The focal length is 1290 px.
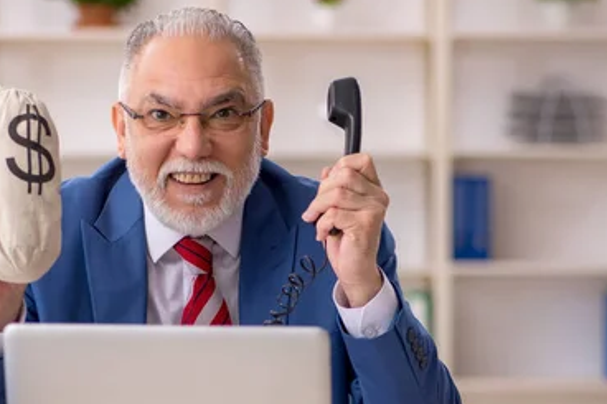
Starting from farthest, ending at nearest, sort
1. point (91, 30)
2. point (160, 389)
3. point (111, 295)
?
1. point (91, 30)
2. point (111, 295)
3. point (160, 389)

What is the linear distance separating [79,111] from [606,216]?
2040 millimetres

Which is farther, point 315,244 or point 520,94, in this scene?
point 520,94

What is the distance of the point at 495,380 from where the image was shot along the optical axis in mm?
4791

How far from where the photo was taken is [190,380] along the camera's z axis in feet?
4.37

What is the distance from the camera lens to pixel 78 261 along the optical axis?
1.97 m

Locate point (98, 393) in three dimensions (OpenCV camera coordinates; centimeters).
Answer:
(-22, 20, 134)

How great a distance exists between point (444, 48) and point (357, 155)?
10.1ft

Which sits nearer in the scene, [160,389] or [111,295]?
[160,389]

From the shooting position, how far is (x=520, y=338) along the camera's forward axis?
4.95m

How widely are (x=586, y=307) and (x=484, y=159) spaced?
0.70 meters

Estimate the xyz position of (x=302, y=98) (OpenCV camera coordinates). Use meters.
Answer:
(0.00, -0.39, 4.86)

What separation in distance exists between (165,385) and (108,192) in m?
0.80

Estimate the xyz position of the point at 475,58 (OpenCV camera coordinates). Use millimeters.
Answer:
(650, -542, 4897)

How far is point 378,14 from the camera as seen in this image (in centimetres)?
489

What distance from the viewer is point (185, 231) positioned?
2.00 meters

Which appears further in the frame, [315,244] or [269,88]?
[269,88]

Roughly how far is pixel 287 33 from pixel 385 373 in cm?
299

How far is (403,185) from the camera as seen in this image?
4.89 metres

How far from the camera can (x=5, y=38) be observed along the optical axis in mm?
4543

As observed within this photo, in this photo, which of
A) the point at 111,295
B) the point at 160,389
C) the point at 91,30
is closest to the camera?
the point at 160,389

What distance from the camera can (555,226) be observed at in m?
4.95

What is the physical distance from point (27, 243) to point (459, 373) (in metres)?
3.70
